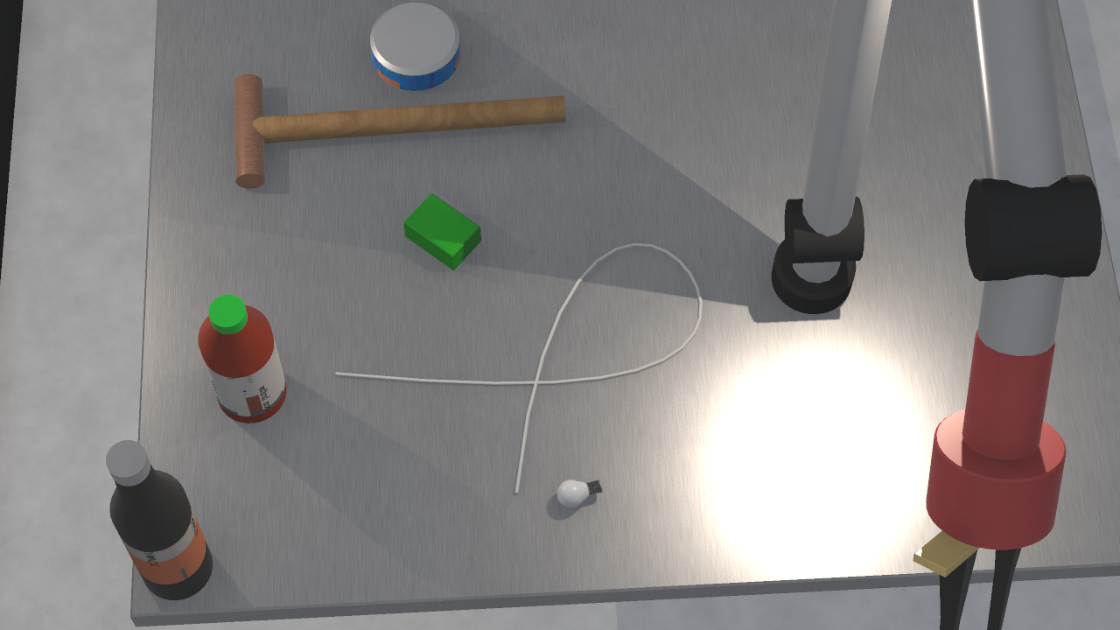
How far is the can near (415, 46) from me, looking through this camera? approx. 6.2 feet
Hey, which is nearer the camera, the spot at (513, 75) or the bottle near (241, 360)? the bottle near (241, 360)
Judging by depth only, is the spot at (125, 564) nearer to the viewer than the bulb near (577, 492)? no
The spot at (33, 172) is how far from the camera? approx. 8.6 feet
